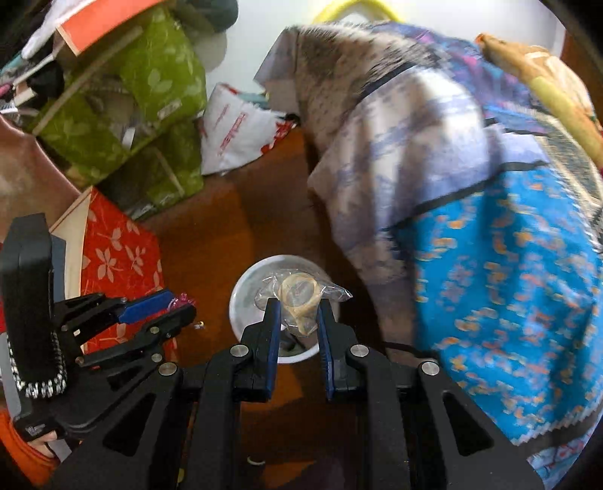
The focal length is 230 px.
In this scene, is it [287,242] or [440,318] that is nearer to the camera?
[440,318]

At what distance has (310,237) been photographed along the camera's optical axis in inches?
24.95

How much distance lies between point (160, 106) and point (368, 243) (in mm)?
501

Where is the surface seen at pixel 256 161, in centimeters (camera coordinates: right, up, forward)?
(-13.9, 31.6, 77.6)

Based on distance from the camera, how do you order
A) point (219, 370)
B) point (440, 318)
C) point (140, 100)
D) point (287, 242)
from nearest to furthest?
1. point (219, 370)
2. point (440, 318)
3. point (140, 100)
4. point (287, 242)

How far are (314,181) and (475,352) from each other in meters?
0.239

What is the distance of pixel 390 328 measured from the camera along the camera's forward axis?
0.223 meters

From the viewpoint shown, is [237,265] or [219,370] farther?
[237,265]

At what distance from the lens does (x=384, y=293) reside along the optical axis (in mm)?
222

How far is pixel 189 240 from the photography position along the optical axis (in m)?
0.682

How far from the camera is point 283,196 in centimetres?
69.9

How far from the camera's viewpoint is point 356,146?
18.9 cm

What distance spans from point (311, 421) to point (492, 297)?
501 mm

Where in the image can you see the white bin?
(244, 289)

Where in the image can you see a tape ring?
(299, 295)

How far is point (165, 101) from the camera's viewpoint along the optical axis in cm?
36.8

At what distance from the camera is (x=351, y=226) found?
234 mm

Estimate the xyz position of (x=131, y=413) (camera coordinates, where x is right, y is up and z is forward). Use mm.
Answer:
(-46, -46, 40)

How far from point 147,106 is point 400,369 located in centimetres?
58.0
